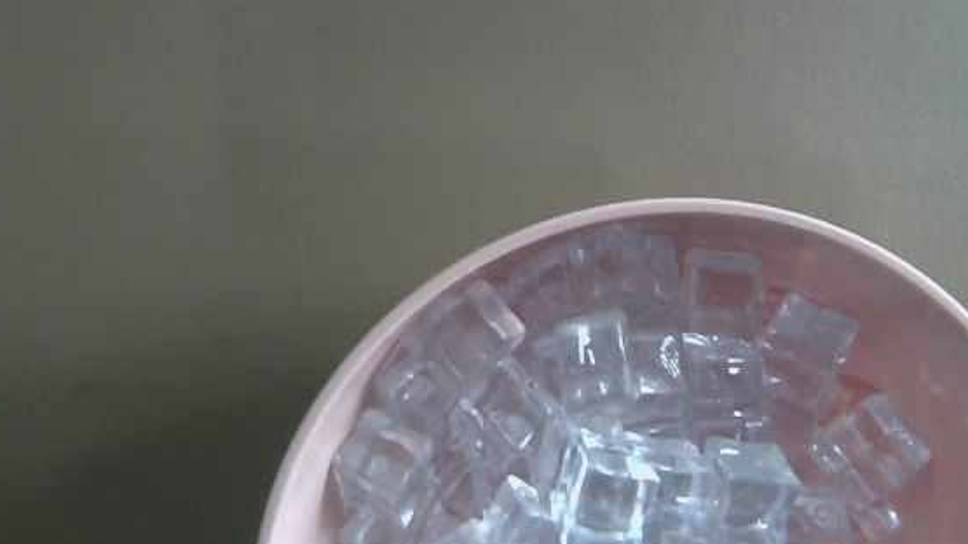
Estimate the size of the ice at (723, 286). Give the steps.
Physical size ≈ 2.4 cm
Endpoints: (718, 333), (728, 252)
Size in pixels = √((728 − 718)² + (333 − 252)²) = 82 px
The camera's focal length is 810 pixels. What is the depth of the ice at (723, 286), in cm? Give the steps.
Depth = focal length × physical size / size in pixels = 810 × 2.4 / 82 = 23.7 cm
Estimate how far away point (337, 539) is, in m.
0.24
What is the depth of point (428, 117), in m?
0.28
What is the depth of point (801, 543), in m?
0.24
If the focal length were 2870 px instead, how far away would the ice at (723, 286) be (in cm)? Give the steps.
Depth = focal length × physical size / size in pixels = 2870 × 2.4 / 82 = 84.0 cm
